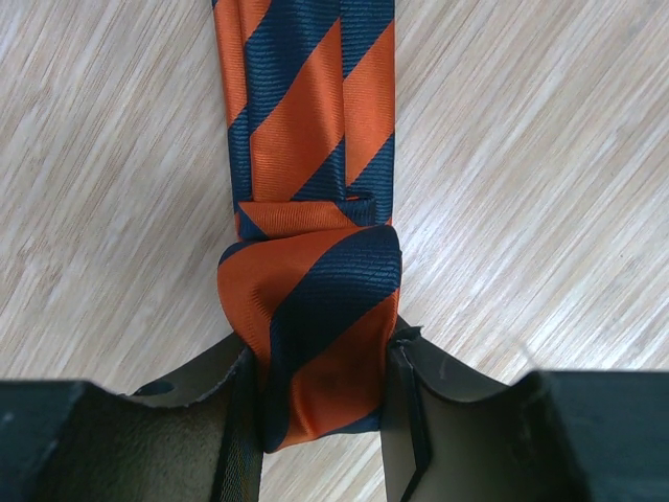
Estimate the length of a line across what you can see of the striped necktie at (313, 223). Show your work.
Physical span: about 5.1 cm
Edge pixels: (236, 225), (389, 223)
Span in the image = sqrt((389 - 236)^2 + (225 - 223)^2) = 153 px
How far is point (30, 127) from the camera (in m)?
0.129
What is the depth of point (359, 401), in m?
0.116
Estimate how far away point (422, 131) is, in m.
0.139
